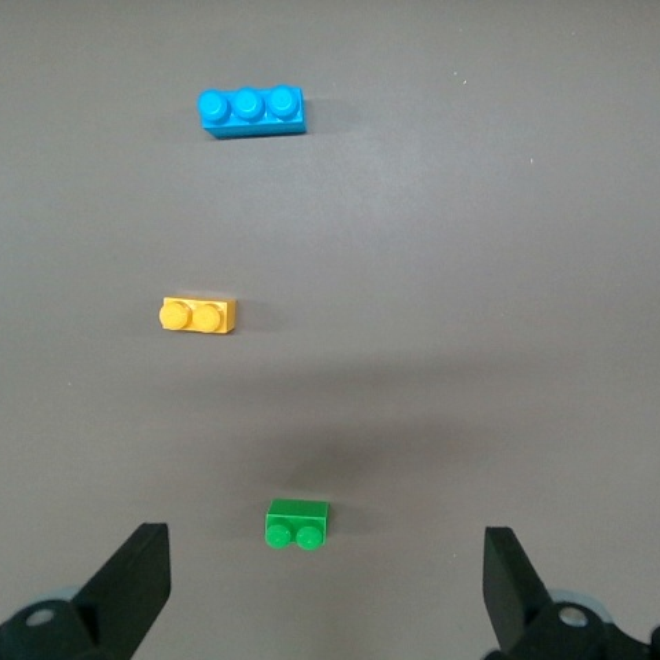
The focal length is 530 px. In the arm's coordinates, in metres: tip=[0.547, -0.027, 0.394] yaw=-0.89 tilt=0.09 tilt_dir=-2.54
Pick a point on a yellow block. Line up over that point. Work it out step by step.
Yellow block: pixel (191, 315)
Spot straight below the gripper: (355, 328)
Gap right in the image ≈ -0.158 m
Gap up in the image ≈ 0.023 m
Image right, in the arm's axes = (cos(yaw), sin(yaw)) = (cos(-0.89), sin(-0.89)) = (0.629, -0.777)
Image up, in the arm's axes = (-sin(yaw), cos(yaw)) = (0.777, 0.629)
Move = gap right · image right + gap up · image up = -0.158 · (0.629, -0.777) + 0.023 · (0.777, 0.629) = (-0.082, 0.137) m
Goal = tip + move = (0.547, -0.027) + (-0.082, 0.137) = (0.465, 0.110) m
Distance to move = √((-0.082)² + 0.137²) = 0.160 m
Lined up already (within 0.02 m)? 0.160 ≥ 0.02, so no
